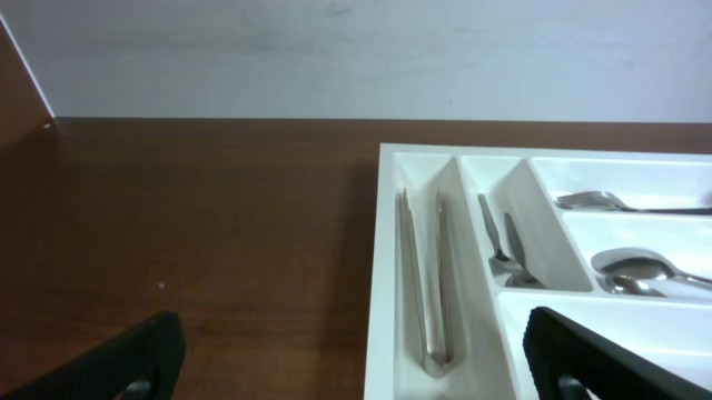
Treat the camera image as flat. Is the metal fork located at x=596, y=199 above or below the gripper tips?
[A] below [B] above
B
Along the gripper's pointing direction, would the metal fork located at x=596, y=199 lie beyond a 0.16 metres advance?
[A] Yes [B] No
A
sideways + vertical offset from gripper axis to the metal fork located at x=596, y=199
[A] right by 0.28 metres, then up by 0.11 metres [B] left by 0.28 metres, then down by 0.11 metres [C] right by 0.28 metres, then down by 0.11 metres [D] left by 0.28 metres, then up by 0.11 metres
C
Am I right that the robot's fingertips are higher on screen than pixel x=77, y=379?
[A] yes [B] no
A
